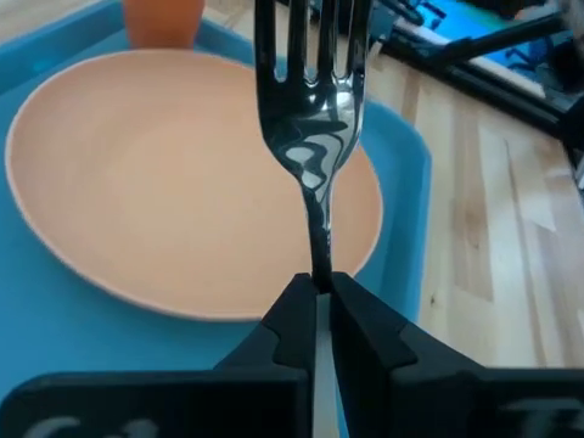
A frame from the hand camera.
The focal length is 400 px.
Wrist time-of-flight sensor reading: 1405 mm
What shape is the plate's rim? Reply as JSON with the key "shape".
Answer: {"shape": "round"}
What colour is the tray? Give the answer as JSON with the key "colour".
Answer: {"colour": "blue"}
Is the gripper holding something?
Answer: Yes, the gripper is holding a fork.
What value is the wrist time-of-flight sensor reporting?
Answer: The wrist time-of-flight sensor is reporting 1405 mm.
Is it the plate located at (172, 183) or the fork located at (310, 84) that's farther from the camera?
Answer: Out of the plate located at (172, 183) and the fork located at (310, 84), the one further from the camera is the plate.
